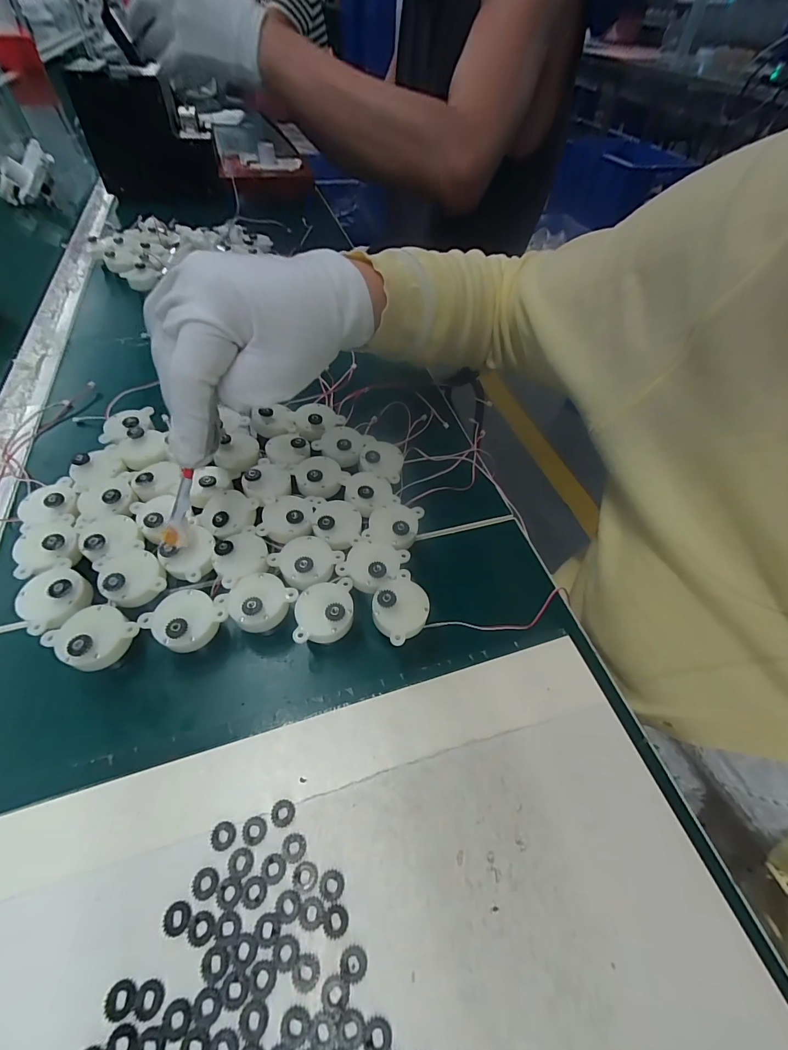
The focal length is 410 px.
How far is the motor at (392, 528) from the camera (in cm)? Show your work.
Opposite edges: (369, 517), (418, 532)
Physical size ~ 3.5 cm
Apparent size = sqrt((418 - 369)**2 + (532 - 517)**2) = 51 px
Depth = focal length * physical size / apparent size = 410 * 3.5 / 51 = 28.1 cm
